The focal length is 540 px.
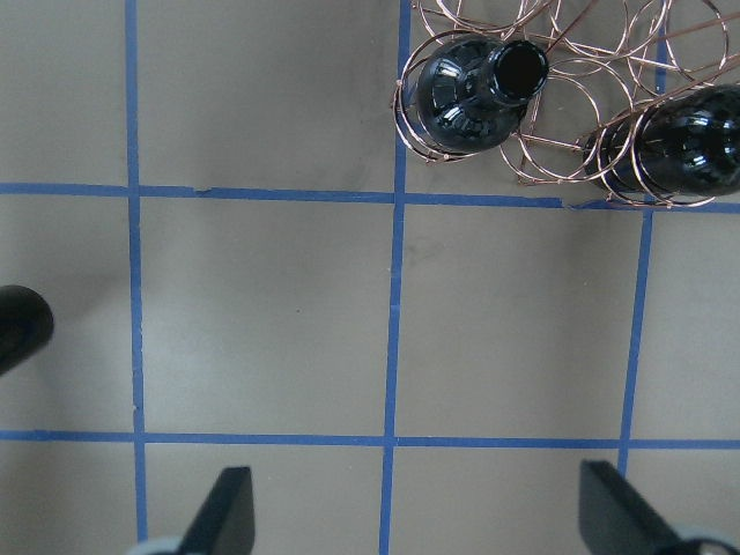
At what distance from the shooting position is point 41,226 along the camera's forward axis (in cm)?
49.3

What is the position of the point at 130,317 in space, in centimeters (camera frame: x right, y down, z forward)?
(-22.9, 3.8, 50.7)

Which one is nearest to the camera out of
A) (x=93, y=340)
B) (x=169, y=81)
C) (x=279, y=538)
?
(x=169, y=81)

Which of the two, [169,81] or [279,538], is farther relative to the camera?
[279,538]

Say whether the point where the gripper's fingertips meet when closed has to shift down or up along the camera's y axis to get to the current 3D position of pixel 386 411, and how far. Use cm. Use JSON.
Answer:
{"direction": "down", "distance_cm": 7.3}

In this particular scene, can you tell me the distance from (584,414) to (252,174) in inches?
15.59

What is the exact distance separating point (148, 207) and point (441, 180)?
27.0 centimetres

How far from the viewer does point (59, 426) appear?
520 millimetres

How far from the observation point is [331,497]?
0.538 metres

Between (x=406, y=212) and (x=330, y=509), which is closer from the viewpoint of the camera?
(x=406, y=212)

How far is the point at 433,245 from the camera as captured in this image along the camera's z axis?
0.505m

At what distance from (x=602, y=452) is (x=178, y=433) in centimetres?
42.1

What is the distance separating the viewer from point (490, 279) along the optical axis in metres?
0.511

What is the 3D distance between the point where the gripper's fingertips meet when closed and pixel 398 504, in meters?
0.418

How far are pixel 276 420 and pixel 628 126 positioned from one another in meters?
0.402

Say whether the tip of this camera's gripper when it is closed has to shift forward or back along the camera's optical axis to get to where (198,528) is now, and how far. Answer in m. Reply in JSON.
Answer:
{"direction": "back", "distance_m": 0.047}

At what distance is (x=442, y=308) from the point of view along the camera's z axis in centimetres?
51.4

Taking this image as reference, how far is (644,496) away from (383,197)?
40.4 cm

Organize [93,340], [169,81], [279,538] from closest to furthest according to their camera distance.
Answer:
1. [169,81]
2. [93,340]
3. [279,538]

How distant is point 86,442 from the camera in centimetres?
52.3

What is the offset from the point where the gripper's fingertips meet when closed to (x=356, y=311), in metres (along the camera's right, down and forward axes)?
(-0.027, -0.025, 0.352)

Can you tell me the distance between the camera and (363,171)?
49.4 centimetres

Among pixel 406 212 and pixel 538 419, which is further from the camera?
pixel 538 419

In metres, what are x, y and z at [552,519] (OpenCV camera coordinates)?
(0.183, 0.247, 0.548)

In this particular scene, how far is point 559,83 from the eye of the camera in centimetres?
48.8

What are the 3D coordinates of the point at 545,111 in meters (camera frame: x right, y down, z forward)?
(0.158, -0.152, 0.491)

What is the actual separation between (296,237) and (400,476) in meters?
0.259
